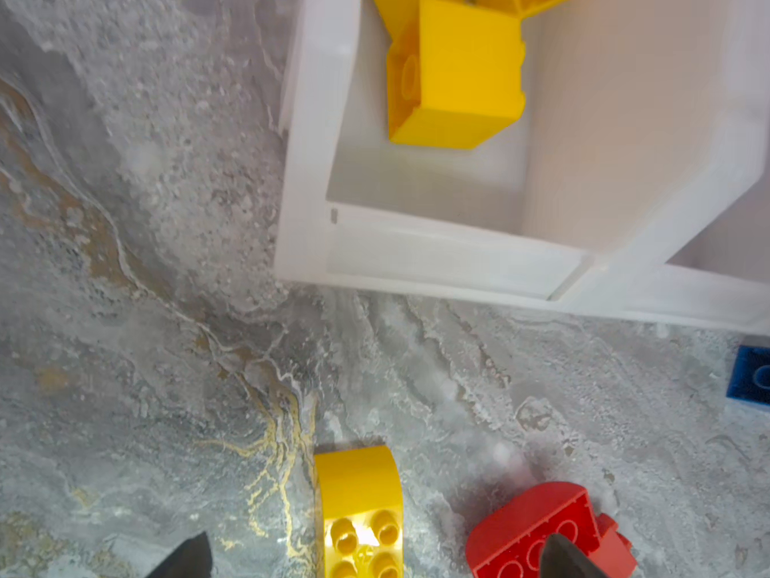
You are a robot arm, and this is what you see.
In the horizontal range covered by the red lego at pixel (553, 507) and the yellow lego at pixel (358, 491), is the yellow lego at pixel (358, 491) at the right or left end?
Left
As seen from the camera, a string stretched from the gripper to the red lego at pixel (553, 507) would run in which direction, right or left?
Right
